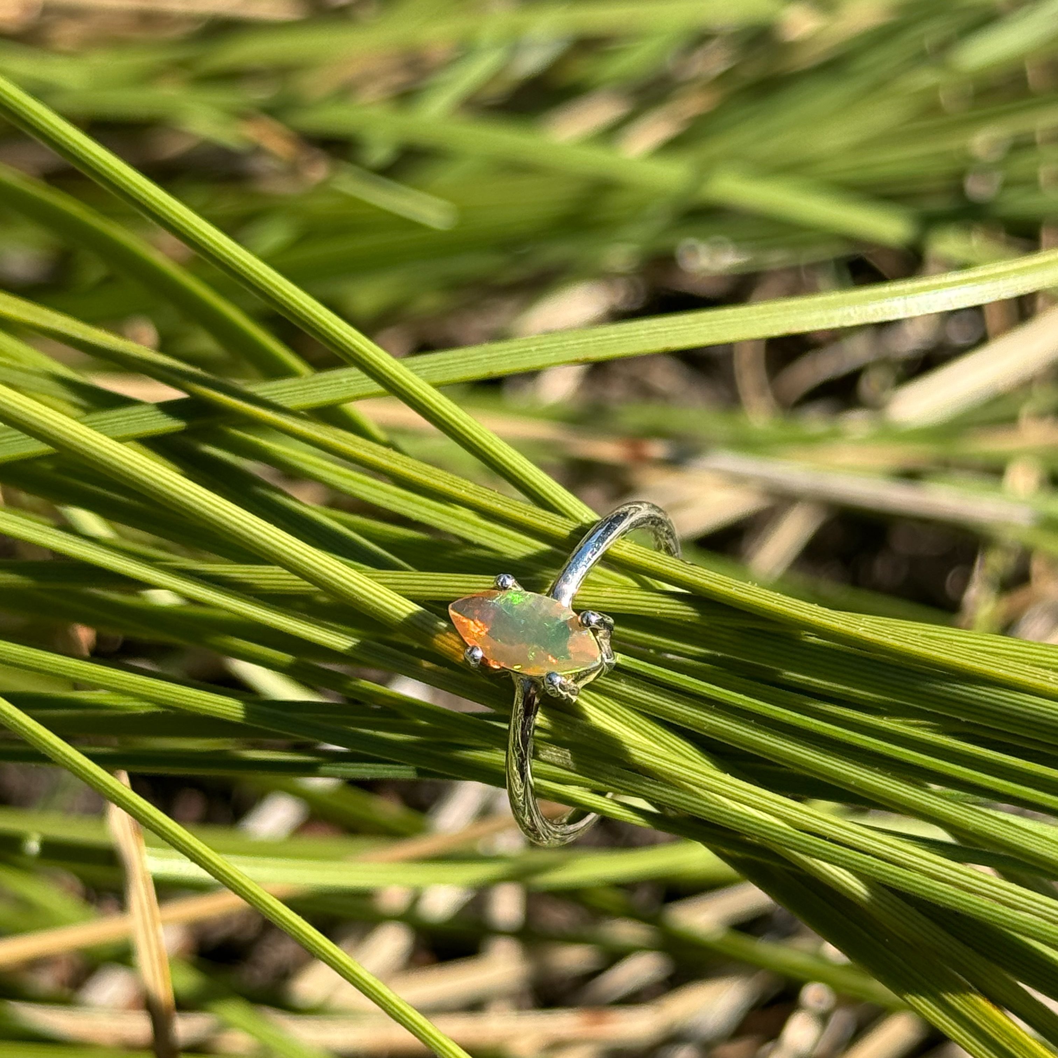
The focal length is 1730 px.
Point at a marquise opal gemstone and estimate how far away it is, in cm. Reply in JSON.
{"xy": [525, 633], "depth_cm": 10.3}
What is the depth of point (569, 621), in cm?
10.5
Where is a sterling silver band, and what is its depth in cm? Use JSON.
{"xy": [532, 686], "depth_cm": 10.5}
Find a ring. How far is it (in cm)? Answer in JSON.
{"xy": [547, 654], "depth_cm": 10.2}
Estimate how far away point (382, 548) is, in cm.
11.4
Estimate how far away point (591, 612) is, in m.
0.105
